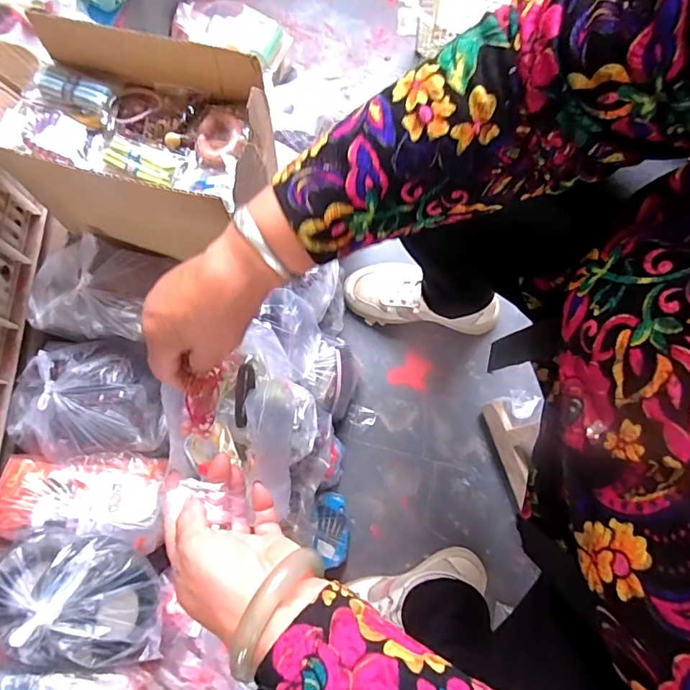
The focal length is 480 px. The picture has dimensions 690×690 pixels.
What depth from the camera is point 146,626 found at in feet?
1.549

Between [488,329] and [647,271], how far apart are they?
0.554 metres

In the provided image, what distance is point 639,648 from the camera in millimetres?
221

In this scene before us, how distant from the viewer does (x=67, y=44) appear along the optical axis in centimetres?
45.0

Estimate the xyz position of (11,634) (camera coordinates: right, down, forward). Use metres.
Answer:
(-0.298, 0.257, 0.428)

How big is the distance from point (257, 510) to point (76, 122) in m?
0.404

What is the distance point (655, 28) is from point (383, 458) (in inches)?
24.59

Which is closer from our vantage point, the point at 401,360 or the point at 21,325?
the point at 21,325

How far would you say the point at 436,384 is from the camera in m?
0.776

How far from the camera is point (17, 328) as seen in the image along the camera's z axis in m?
0.562

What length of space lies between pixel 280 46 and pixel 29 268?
1.857ft

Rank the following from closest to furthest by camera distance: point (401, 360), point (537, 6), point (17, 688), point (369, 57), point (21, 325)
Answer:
point (537, 6) < point (17, 688) < point (21, 325) < point (401, 360) < point (369, 57)

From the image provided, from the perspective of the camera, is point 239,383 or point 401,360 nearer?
point 239,383

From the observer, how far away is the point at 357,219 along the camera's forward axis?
0.979 ft

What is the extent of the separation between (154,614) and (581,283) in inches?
19.14

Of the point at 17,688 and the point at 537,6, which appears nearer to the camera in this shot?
the point at 537,6

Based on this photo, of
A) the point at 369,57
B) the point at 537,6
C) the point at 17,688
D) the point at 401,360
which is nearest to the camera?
the point at 537,6

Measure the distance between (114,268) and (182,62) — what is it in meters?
0.232

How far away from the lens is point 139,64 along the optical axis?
0.459 metres

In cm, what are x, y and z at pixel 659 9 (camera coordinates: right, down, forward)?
(12.5, -13.4, 19.5)

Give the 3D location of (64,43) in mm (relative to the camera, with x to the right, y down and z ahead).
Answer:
(-268, -288, 450)

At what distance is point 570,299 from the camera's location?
281 mm

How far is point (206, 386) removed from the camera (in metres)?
0.389
